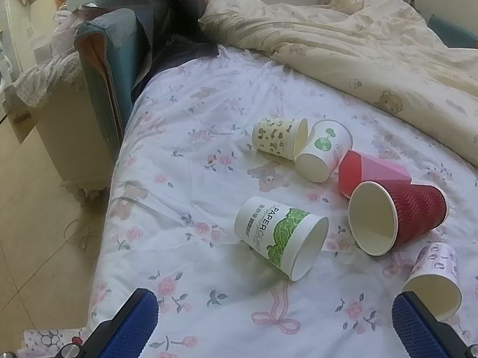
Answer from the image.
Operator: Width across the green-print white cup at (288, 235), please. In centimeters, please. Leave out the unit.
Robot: 5.9
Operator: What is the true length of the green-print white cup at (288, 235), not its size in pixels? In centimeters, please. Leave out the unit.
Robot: 9.6
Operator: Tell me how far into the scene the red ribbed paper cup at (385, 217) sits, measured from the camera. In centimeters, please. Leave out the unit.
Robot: 29.0
